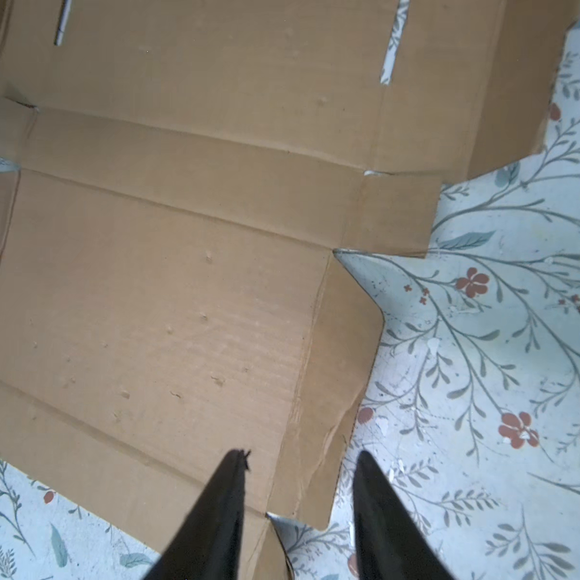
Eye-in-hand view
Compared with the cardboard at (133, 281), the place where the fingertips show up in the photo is lower.
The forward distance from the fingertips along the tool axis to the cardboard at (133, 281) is 6.0in.
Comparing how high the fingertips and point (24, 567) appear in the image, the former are higher.
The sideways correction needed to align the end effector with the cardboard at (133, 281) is 4.6in to the left.
